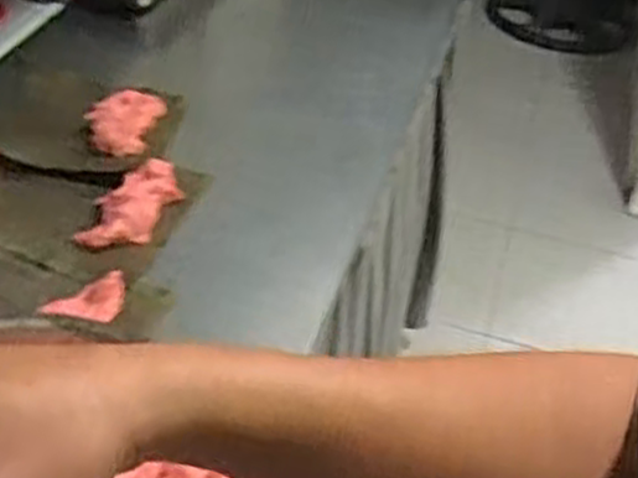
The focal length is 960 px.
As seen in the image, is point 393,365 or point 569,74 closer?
point 393,365

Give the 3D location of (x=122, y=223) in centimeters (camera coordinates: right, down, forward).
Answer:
(-17.9, -1.4, 86.5)

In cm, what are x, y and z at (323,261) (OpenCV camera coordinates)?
(0.5, 2.4, 102.4)

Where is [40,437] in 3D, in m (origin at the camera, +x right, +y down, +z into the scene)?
(-0.102, 0.073, 0.349)

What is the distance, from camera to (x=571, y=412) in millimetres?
408

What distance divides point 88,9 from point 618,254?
155.7cm

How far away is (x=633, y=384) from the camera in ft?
1.368

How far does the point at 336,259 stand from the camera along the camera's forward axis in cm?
104.1

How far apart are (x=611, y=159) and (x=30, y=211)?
1.806m

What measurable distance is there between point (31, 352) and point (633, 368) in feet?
0.828

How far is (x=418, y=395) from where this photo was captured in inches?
15.87

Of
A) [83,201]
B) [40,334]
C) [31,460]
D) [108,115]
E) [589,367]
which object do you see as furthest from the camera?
[108,115]

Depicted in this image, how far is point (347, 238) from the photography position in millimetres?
1047

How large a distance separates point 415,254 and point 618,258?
85.9 cm

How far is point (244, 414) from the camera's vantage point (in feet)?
1.238

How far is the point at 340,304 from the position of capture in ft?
3.468

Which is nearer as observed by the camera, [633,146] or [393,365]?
[393,365]

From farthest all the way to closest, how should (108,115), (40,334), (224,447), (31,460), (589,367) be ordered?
(108,115) → (40,334) → (589,367) → (224,447) → (31,460)

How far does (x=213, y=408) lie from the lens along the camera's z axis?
1.219ft

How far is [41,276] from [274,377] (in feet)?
1.593

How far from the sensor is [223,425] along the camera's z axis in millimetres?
376

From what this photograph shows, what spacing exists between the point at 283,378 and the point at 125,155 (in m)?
0.632
